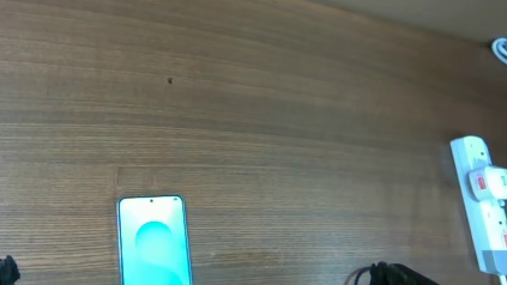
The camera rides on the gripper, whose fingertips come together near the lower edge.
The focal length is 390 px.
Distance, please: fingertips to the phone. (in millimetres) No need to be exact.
~300mm
